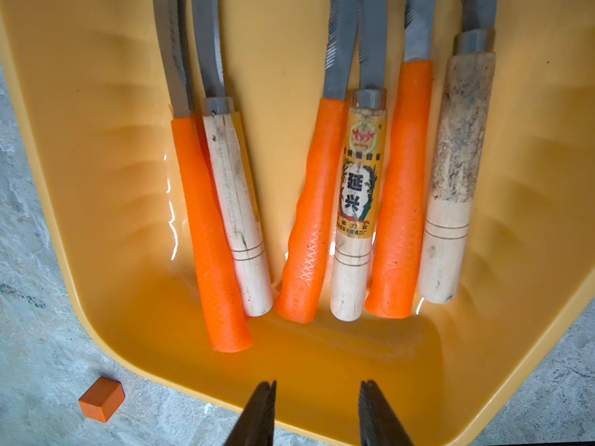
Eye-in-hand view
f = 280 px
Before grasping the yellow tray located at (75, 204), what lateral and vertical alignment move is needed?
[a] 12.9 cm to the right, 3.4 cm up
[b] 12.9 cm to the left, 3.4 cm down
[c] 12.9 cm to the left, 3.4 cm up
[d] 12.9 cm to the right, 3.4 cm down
c
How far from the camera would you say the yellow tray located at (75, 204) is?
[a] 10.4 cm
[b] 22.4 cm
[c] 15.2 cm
c
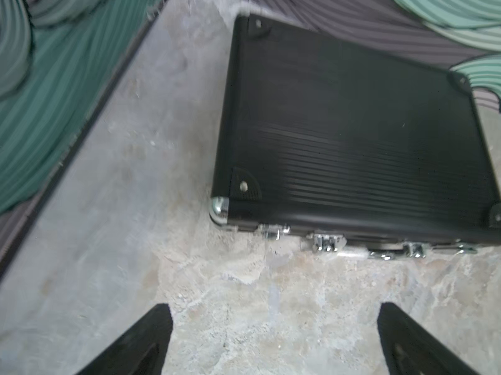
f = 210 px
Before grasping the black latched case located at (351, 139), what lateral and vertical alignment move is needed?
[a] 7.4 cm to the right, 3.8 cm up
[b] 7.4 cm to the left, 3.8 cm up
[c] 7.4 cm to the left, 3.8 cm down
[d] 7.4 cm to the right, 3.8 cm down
a
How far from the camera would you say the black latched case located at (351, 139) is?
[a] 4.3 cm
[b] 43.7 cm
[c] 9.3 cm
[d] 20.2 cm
d
